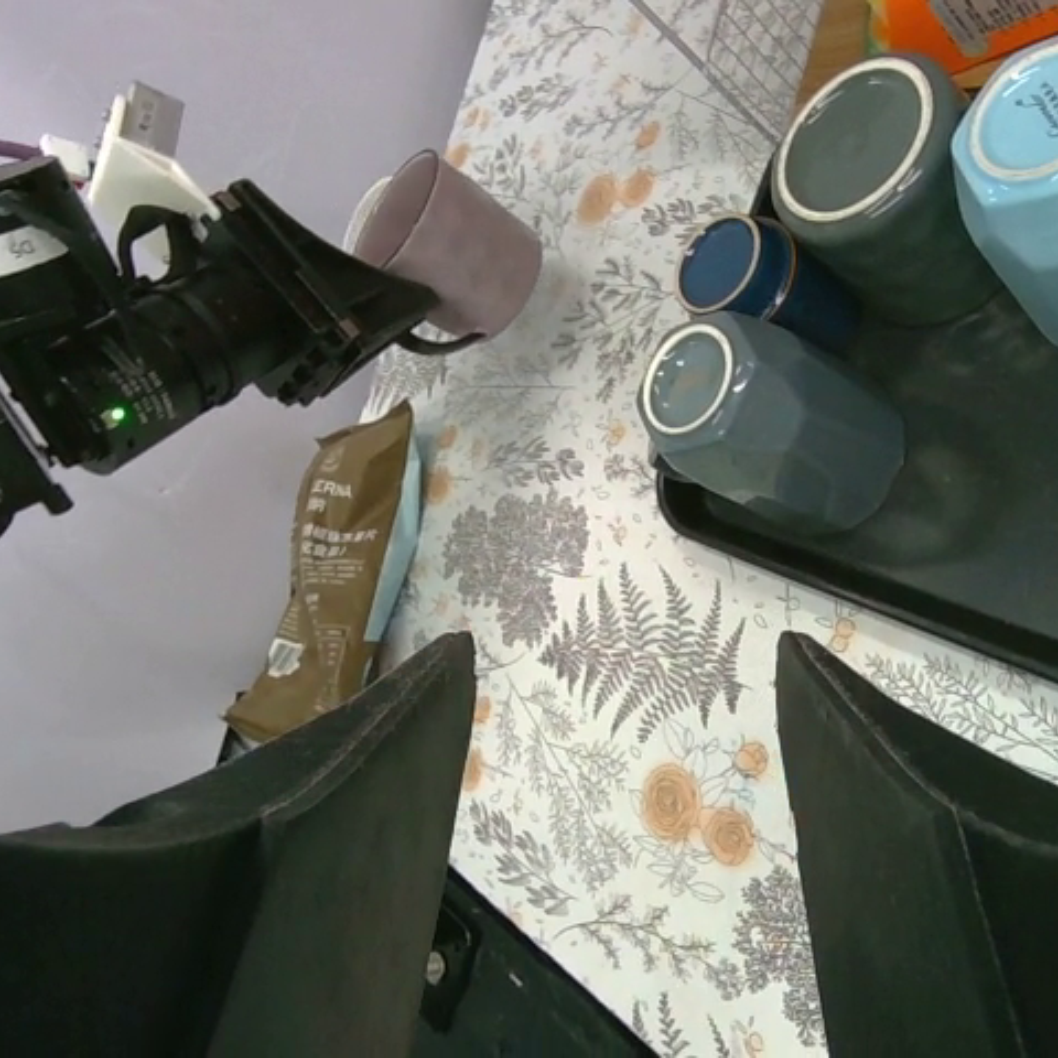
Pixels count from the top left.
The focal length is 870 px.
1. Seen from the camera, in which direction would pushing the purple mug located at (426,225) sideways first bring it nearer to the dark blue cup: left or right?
right
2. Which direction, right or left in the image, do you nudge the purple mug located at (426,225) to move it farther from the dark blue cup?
left
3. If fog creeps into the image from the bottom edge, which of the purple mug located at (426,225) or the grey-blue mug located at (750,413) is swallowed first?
the grey-blue mug
